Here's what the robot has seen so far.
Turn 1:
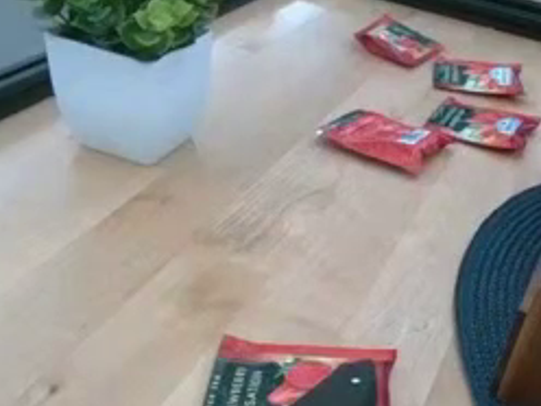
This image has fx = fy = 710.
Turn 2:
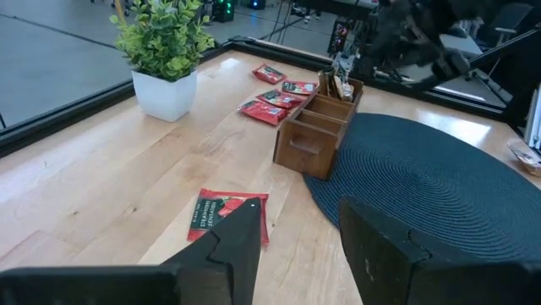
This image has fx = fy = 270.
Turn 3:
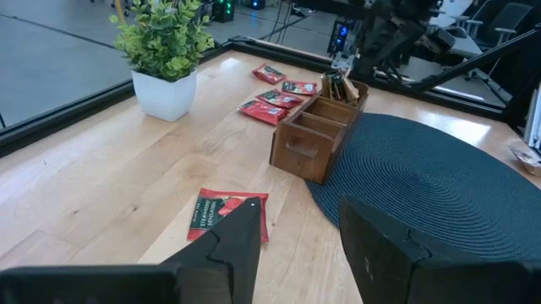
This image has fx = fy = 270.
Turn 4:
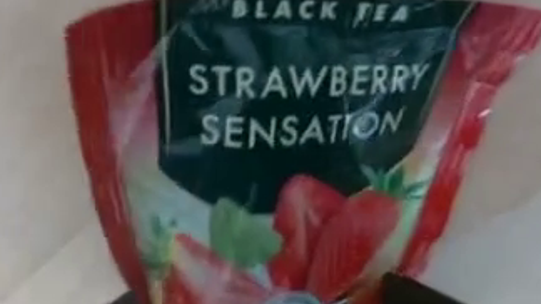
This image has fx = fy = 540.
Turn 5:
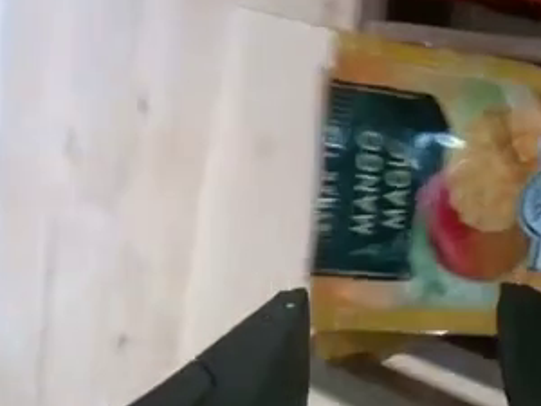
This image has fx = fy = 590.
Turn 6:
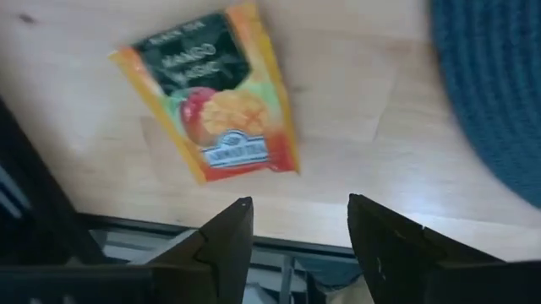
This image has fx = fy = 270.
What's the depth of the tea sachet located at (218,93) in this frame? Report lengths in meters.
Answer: 0.112 meters
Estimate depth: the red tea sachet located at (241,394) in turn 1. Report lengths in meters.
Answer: 0.286 meters
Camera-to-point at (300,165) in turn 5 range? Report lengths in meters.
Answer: 0.204 meters
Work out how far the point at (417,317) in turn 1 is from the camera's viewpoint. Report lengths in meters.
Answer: 0.332 meters
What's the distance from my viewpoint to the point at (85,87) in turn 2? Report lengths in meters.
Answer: 2.063 meters
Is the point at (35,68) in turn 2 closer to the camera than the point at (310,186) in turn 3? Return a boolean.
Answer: false
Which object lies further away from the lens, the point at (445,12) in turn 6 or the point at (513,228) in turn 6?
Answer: the point at (513,228) in turn 6
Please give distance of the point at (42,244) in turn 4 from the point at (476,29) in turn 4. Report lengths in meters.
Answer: 0.068 meters
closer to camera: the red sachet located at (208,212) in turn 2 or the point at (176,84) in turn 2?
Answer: the red sachet located at (208,212) in turn 2
